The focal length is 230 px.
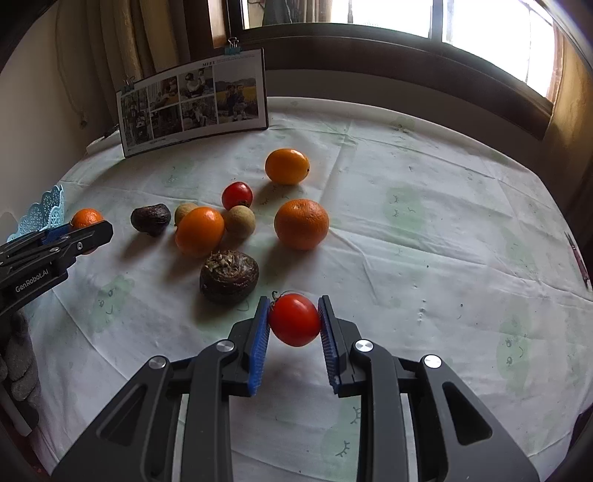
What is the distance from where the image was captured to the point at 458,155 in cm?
28.0

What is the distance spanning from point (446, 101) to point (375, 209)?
0.584 m

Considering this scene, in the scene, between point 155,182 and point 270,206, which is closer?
point 270,206

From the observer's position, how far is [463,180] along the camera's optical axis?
0.767ft

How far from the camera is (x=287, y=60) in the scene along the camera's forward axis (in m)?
0.533

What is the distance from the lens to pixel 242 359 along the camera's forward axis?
72 mm

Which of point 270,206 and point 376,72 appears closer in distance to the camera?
point 270,206

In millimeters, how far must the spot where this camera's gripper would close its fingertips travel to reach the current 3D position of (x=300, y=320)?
27

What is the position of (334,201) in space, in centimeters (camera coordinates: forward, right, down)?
(20.9, 3.8, -4.1)

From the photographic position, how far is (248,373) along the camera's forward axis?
66mm

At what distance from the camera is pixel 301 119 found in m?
0.348

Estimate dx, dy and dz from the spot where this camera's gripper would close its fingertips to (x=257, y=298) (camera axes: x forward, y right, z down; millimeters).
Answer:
(22, -27, 0)

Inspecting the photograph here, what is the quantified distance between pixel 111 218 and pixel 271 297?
23.5cm

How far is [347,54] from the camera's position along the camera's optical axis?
0.468 m

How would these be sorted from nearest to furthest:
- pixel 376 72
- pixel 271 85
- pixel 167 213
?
pixel 167 213 < pixel 376 72 < pixel 271 85

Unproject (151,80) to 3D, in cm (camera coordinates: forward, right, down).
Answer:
(26.3, -25.4, -29.1)

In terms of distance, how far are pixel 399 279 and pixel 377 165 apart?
0.514 ft

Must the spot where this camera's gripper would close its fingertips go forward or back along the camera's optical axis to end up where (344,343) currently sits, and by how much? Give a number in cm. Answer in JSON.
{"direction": "back", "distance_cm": 4.9}

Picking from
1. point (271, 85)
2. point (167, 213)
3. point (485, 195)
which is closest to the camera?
point (167, 213)

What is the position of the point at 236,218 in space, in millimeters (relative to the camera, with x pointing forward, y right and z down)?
(171, -45, -20)

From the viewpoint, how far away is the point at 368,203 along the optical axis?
0.206 meters

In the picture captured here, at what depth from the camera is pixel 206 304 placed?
0.486 ft

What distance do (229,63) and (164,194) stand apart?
0.777 ft

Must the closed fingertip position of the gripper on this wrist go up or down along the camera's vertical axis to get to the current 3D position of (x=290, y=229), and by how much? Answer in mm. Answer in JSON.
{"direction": "up", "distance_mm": 47}

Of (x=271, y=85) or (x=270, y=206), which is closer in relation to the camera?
(x=270, y=206)

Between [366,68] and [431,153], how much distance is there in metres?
0.424

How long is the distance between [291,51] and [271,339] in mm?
745
